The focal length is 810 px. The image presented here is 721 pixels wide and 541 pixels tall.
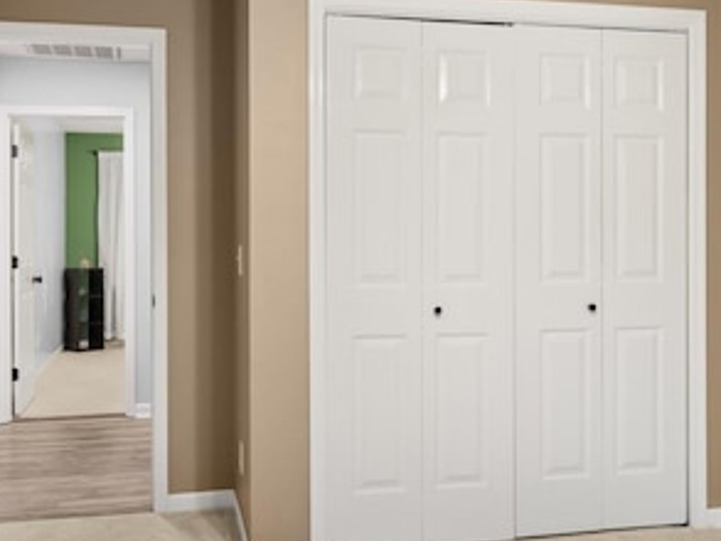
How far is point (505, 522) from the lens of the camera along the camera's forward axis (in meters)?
3.33

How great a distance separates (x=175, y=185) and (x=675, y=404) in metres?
2.41

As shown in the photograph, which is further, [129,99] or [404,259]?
[129,99]

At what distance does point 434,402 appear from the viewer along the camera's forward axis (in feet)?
10.7

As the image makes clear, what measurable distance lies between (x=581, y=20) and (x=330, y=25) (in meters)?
1.05

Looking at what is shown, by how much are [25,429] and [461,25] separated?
387 cm

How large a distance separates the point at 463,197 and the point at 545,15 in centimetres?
82

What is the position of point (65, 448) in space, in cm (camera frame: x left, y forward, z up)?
(176, 477, -106)

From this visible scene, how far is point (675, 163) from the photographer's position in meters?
3.46

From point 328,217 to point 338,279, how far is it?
24 centimetres

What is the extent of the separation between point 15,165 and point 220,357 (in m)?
2.65

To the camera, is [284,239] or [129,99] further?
[129,99]

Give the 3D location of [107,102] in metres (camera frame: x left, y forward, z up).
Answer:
(1.65, 5.20, 1.10)

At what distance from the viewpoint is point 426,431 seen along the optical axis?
3.26 meters

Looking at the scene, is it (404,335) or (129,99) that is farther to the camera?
(129,99)

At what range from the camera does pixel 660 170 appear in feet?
11.3

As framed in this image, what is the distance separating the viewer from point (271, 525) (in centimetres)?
308

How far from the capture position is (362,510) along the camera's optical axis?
320cm

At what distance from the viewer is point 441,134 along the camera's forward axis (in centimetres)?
323

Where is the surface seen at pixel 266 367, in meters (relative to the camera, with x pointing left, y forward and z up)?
(0.36, 3.08, -0.37)

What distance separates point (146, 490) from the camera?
13.1 feet
